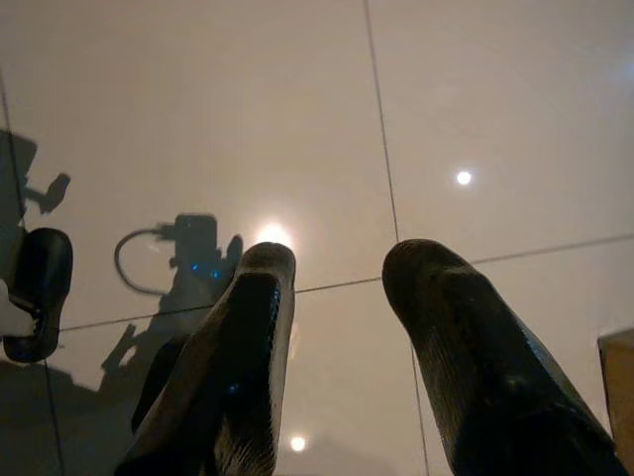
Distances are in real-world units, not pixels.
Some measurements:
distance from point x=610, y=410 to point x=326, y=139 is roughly 76 cm
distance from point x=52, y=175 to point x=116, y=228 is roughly 12 cm
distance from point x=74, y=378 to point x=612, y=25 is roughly 127 cm
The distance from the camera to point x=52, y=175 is 61 cm.
